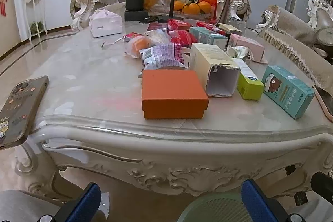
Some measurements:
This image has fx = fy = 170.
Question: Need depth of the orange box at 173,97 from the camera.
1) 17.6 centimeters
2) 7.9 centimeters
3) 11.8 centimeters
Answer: 1

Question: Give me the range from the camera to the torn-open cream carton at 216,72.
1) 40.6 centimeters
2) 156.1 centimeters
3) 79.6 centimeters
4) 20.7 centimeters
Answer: 4

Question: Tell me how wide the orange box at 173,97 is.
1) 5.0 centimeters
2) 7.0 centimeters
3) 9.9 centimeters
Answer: 2

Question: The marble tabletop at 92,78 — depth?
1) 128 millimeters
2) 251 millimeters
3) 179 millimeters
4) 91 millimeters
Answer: 2

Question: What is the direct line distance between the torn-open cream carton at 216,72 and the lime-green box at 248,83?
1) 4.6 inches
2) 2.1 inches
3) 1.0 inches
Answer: 2

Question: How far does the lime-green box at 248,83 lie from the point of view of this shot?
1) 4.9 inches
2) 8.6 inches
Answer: 2

